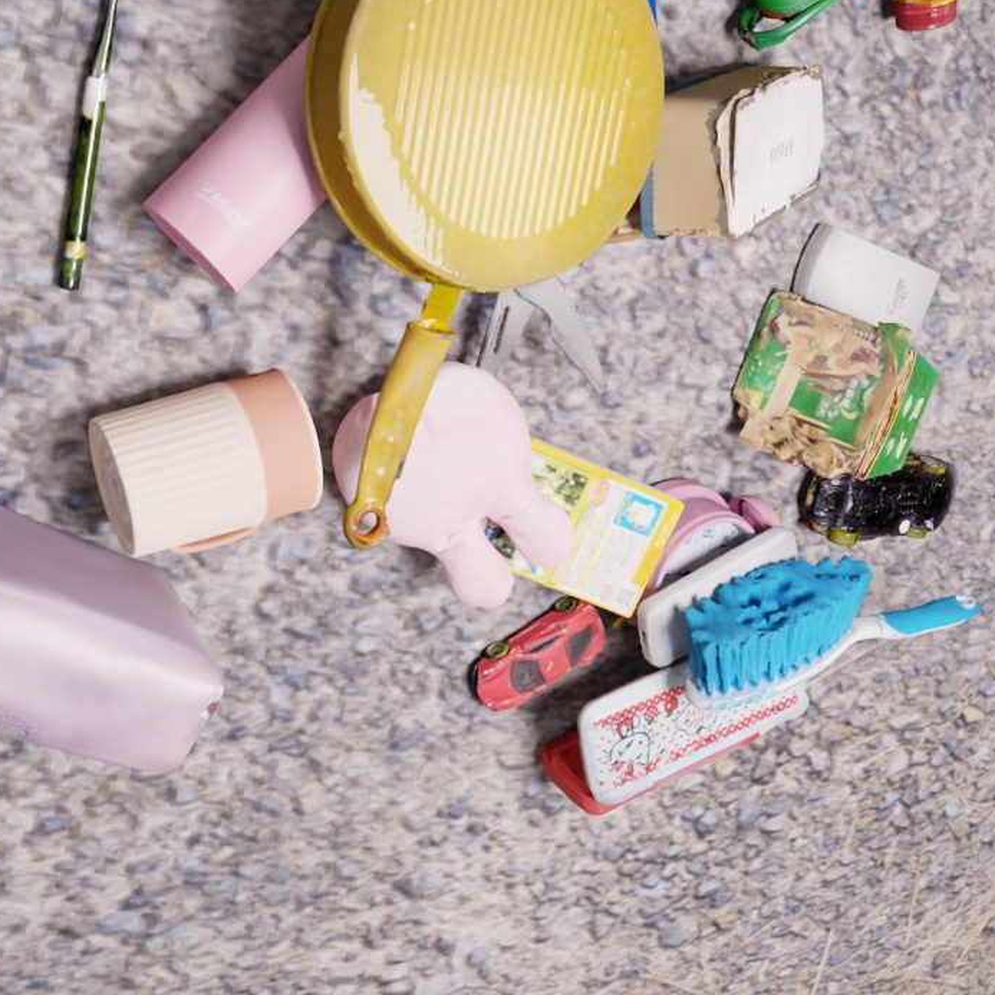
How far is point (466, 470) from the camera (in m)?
0.788
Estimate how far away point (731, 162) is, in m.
0.770
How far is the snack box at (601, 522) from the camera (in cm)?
87.5
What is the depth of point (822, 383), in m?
0.905
